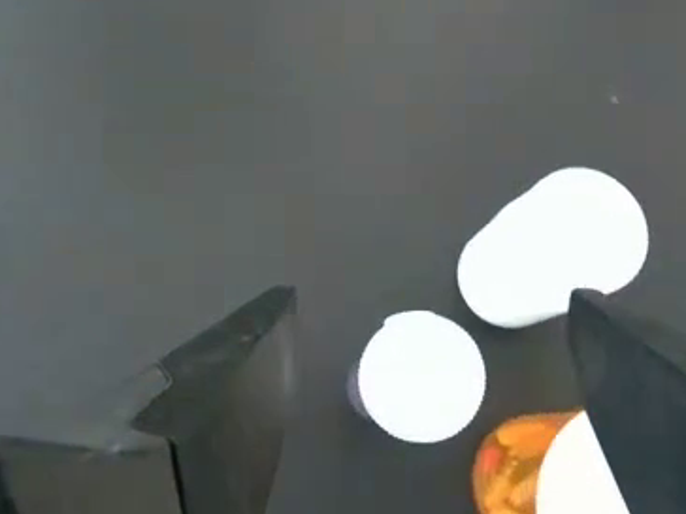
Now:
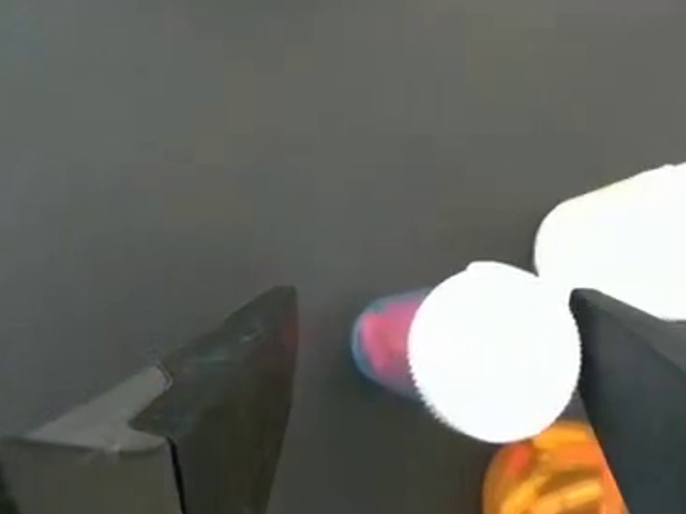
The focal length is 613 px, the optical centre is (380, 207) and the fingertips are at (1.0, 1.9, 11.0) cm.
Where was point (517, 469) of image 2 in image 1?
[493, 467]
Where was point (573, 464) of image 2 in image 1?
[535, 450]
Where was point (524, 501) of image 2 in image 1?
[502, 492]
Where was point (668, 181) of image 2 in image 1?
[518, 212]
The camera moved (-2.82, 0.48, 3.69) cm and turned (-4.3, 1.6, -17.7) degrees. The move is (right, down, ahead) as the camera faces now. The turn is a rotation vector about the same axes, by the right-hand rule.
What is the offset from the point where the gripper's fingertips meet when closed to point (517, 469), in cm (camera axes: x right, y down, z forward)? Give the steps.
Same point in image 1: (493, 467)
Lens distortion: small
Corrected for the turn = (493, 467) rotated by (4.3, -1.6, 17.7) degrees = (398, 433)
Shift in x = 398 - 517 = -119 px
Pixels from centre = 398 - 380 = 18 px
Depth = (focal length * move right - pixels from centre * move ahead) / shift = (613 * (-2.82) - 18 * 3.69) / (-119) = (-1728.66 - 66.42) / (-119) = -1795.08 / (-119) = 15.1 cm
Right of the camera = (x - centre x) * depth / focal length = (517 - 380) * 15.1 / 613 = 3.4 cm
Down from the camera = (y - centre y) * depth / focal length = (469 - 207) * 15.1 / 613 = 6.5 cm
Offset = (right, down, depth) - fingertips = (3.4, 6.5, 15.1) - (1.0, 1.9, 11.0) = (2.4, 4.6, 4.1) cm
If I closed now, would that point be between the fingertips? no
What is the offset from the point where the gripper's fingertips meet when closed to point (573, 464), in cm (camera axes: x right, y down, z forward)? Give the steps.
Same point in image 1: (535, 450)
Lens distortion: small
Corrected for the turn = (535, 450) rotated by (4.3, -1.6, 17.7) degrees = (442, 429)
Shift in x = 442 - 573 = -131 px
Pixels from centre = 442 - 380 = 62 px
Depth = (focal length * move right - pixels from centre * move ahead) / shift = (613 * (-2.82) - 62 * 3.69) / (-131) = (-1728.66 - 228.78) / (-131) = -1957.44 / (-131) = 14.9 cm
Right of the camera = (x - centre x) * depth / focal length = (573 - 380) * 14.9 / 613 = 4.7 cm
Down from the camera = (y - centre y) * depth / focal length = (464 - 207) * 14.9 / 613 = 6.2 cm
Offset = (right, down, depth) - fingertips = (4.7, 6.2, 14.9) - (1.0, 1.9, 11.0) = (3.7, 4.3, 3.9) cm
If I closed now, would that point be between the fingertips? no
